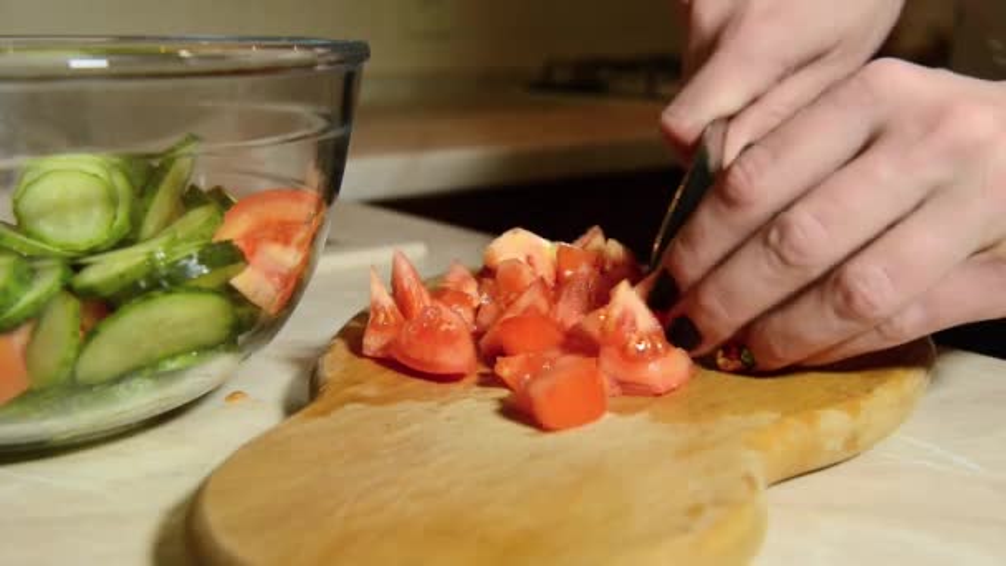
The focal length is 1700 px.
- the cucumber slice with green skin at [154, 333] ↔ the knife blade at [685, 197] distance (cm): 20.5
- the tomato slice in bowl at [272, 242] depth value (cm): 55.2
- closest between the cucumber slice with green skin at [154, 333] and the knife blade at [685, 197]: cucumber slice with green skin
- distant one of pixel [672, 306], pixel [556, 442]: pixel [672, 306]
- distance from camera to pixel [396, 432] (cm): 54.0
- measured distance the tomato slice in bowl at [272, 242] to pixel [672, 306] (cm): 15.5
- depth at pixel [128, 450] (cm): 55.0
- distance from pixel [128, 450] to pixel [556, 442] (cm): 13.9
